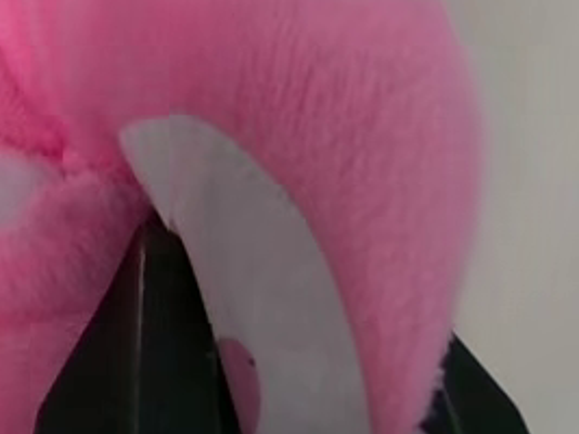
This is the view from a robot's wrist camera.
Depth-wise, which is further back, the surface at [72, 233] or the surface at [302, 20]?
[A] the surface at [72, 233]
[B] the surface at [302, 20]
A
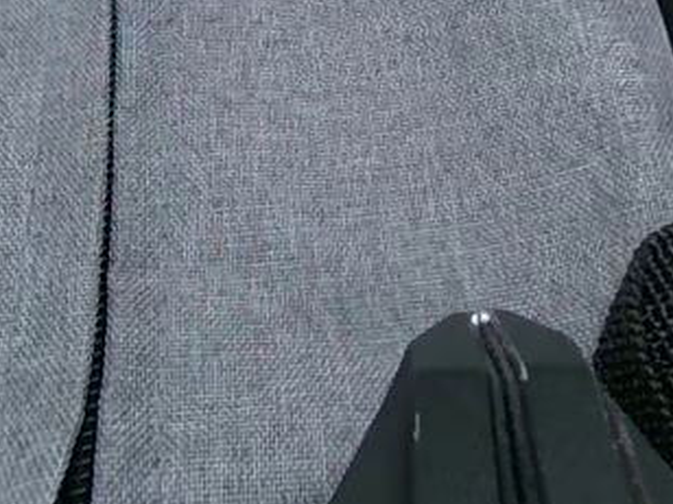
Depth-wise, which is further back, the surface at [180, 297] or the surface at [407, 483]?
[A] the surface at [180, 297]
[B] the surface at [407, 483]
A
